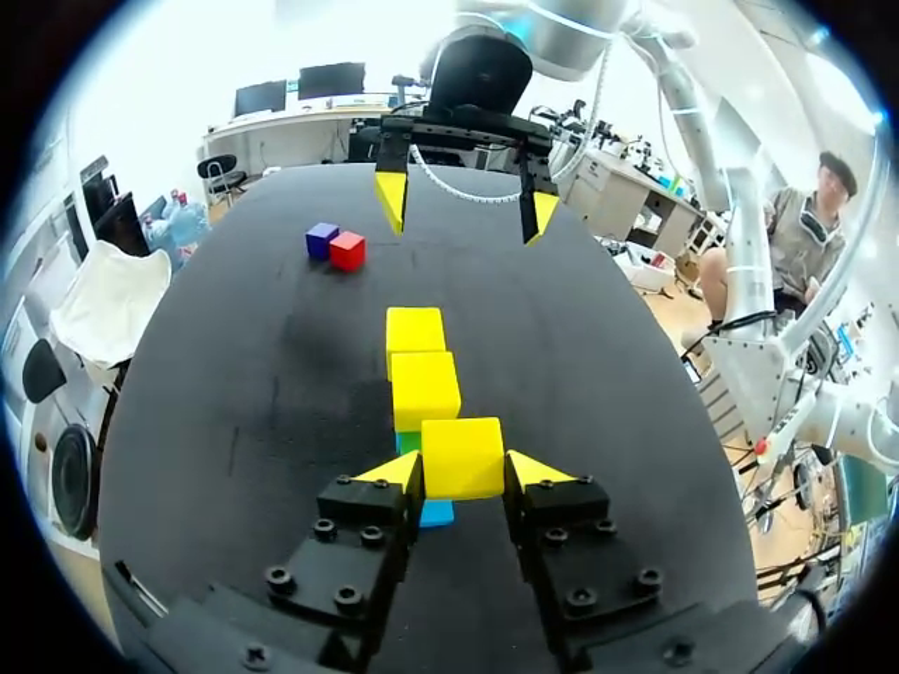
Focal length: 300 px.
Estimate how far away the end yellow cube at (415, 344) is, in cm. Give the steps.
Actual span ~ 3.0 cm
Endpoints: (386, 344), (444, 344)
Span in the image = 444 - 386 = 58 px
Depth = focal length * actual span / span in the image = 300 * 3.0 / 58 = 15.5 cm
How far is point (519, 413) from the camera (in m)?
0.24
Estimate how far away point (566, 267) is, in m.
0.40
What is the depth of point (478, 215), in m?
0.45
